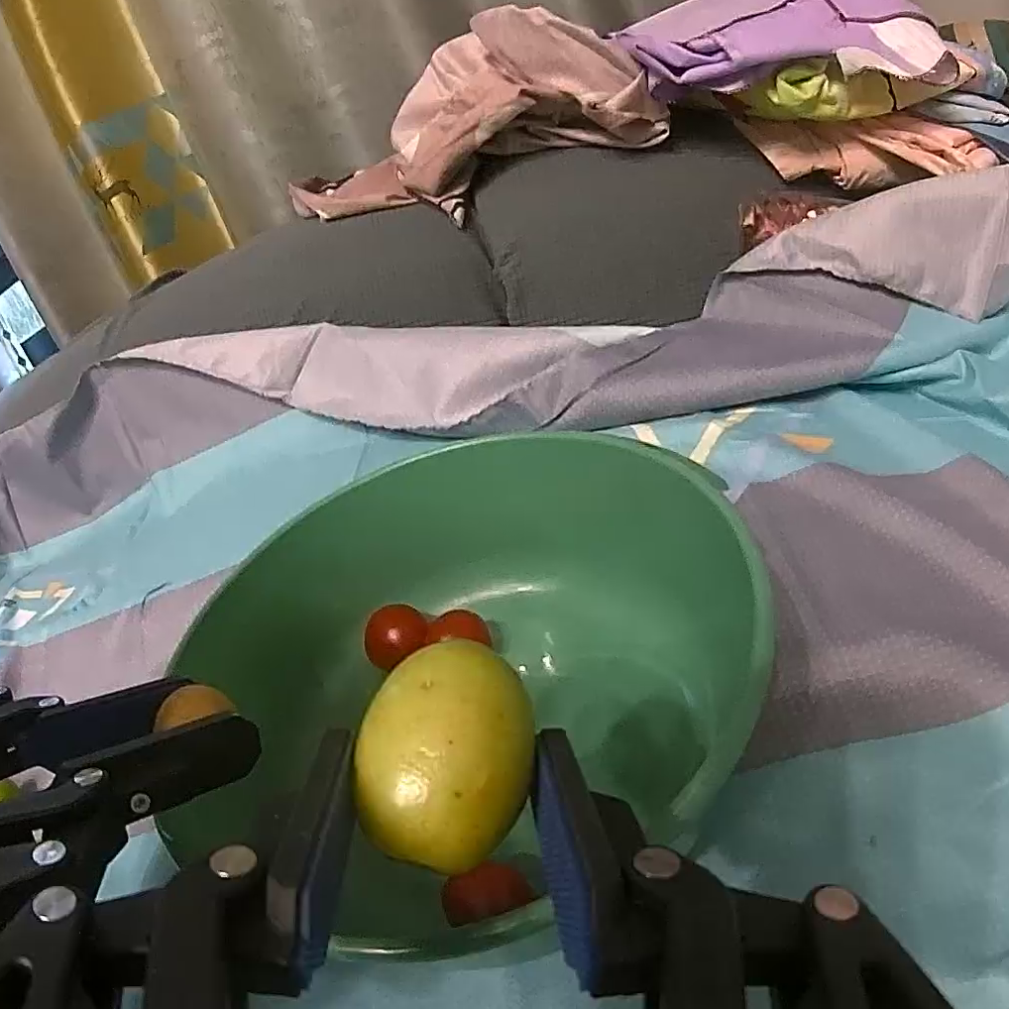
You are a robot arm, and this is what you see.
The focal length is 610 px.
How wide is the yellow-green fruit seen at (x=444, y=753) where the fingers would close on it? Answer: roughly 0.032 metres
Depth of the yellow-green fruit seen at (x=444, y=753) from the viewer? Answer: roughly 0.100 metres
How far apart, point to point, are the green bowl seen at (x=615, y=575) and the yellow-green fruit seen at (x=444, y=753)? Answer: roughly 0.162 metres
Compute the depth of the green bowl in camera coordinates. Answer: roughly 0.242 metres
